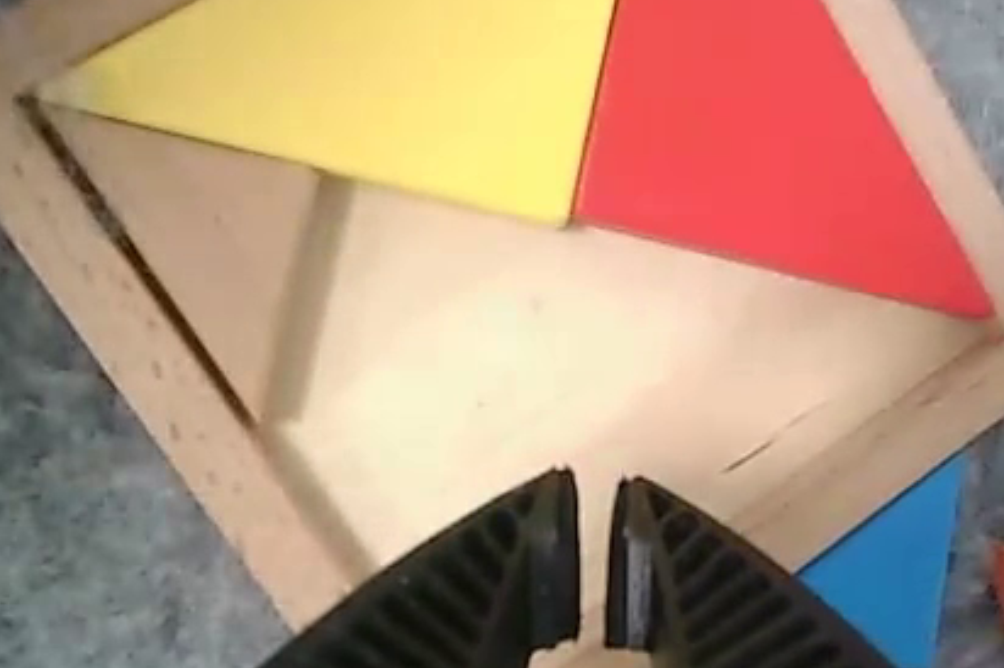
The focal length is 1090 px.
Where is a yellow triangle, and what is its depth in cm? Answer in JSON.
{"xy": [420, 49], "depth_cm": 15.0}
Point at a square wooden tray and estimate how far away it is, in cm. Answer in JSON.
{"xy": [349, 362], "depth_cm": 15.5}
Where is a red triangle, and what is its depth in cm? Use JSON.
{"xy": [744, 142], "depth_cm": 16.2}
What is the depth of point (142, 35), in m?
0.14
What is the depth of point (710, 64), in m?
0.16
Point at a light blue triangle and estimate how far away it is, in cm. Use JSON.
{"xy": [880, 576], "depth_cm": 16.7}
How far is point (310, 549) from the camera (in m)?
0.15
